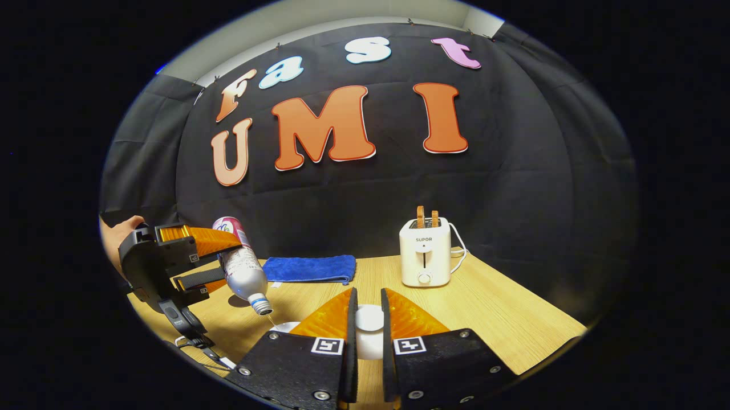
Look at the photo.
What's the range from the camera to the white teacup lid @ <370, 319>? The white teacup lid @ <370, 319> appears at a camera distance of 9.9 cm.
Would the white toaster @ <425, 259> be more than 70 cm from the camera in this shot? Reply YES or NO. NO.
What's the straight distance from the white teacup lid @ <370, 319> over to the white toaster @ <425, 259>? The segment joining the white teacup lid @ <370, 319> and the white toaster @ <425, 259> has a length of 31.4 cm.
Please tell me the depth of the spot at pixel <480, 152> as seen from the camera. The estimated depth of the spot at pixel <480, 152> from the camera is 49.9 cm.
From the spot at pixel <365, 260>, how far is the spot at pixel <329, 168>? The spot at pixel <365, 260> and the spot at pixel <329, 168> are 39.3 cm apart.
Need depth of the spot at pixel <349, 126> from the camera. From where the picture was taken, the spot at pixel <349, 126> is about 54.0 cm away.
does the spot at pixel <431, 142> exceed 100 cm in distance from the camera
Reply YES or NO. NO.
